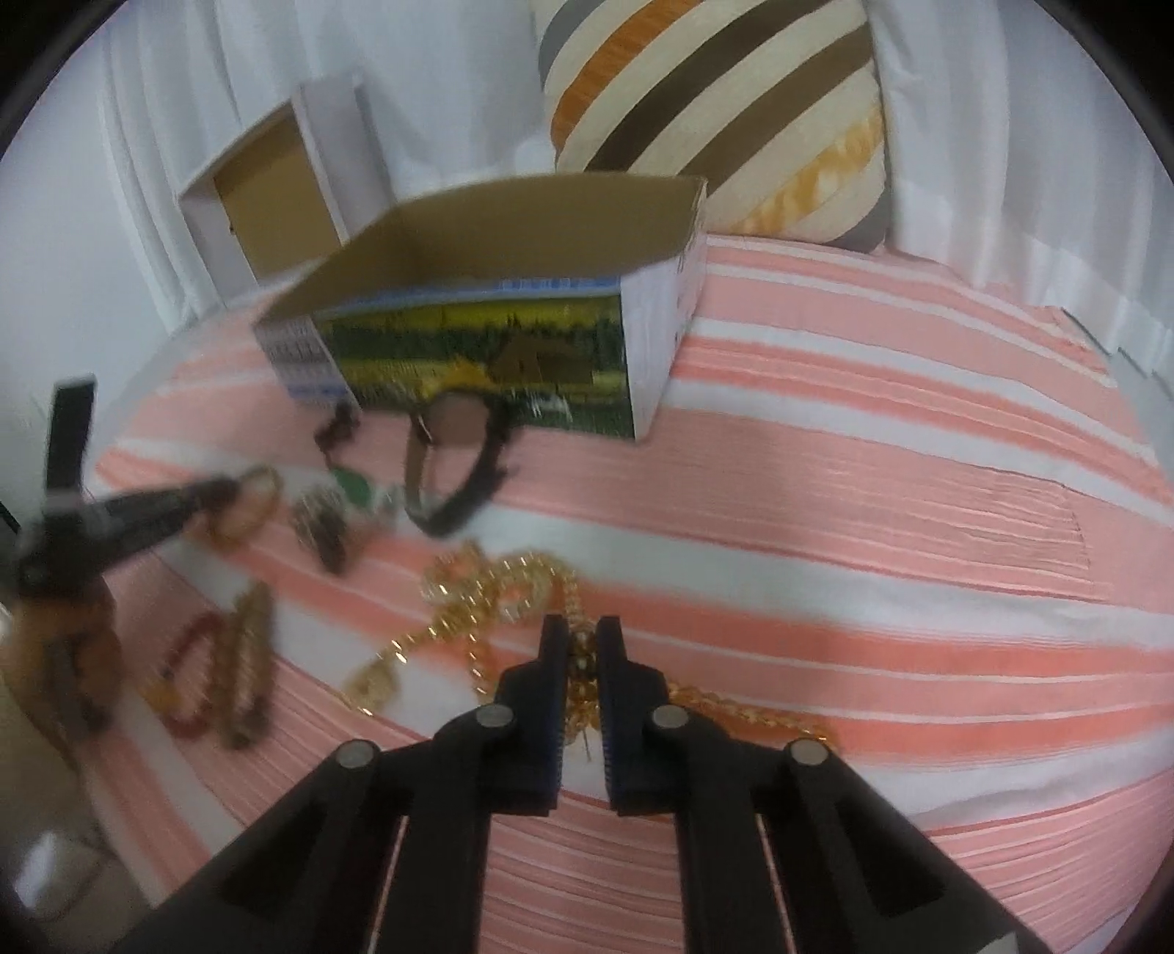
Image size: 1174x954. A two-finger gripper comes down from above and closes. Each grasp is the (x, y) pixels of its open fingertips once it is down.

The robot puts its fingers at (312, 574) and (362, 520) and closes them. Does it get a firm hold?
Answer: Yes

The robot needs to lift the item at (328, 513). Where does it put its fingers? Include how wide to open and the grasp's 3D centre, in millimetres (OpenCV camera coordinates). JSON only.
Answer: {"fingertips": [[304, 567], [360, 506]], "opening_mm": 44, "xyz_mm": [-126, 16, 204]}

